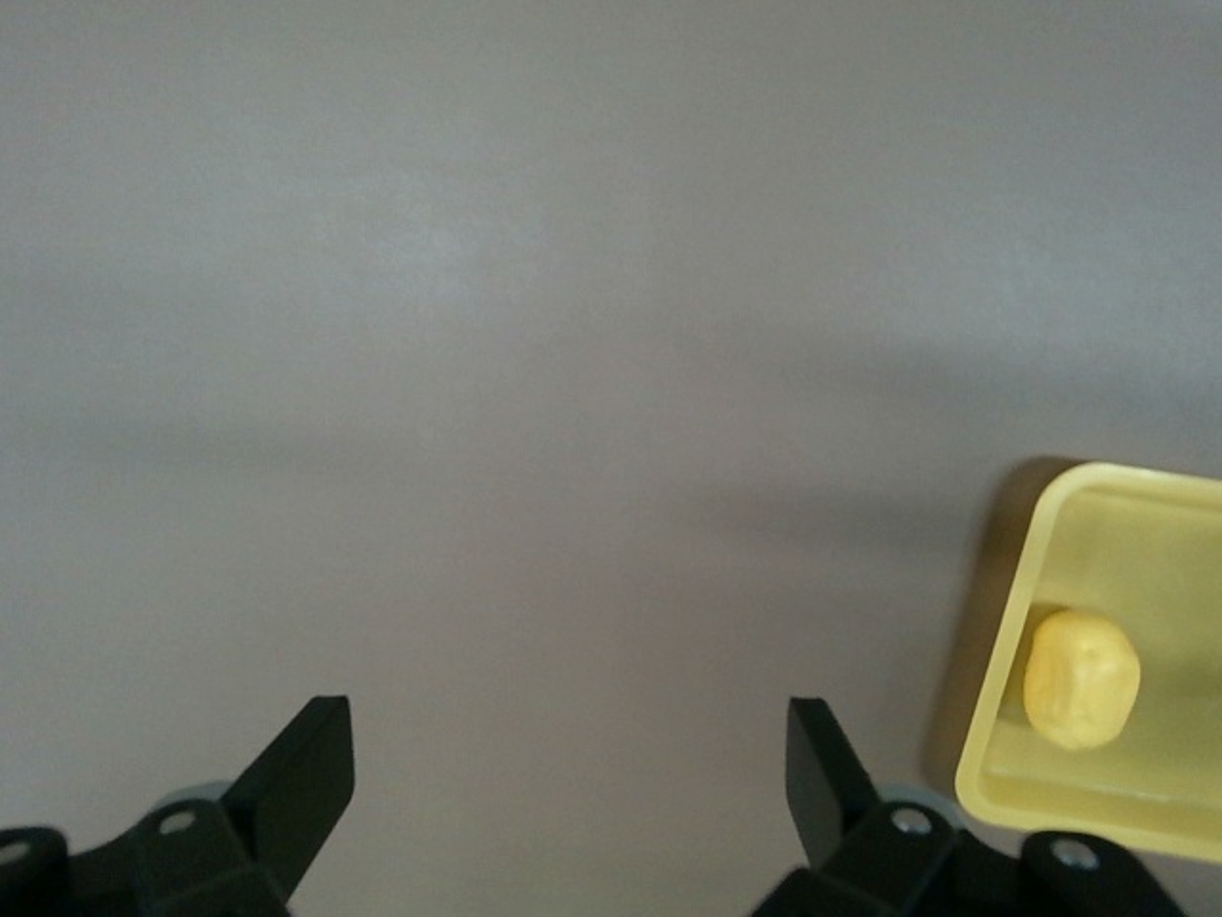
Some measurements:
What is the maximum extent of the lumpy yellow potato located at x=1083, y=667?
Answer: approx. 9 cm
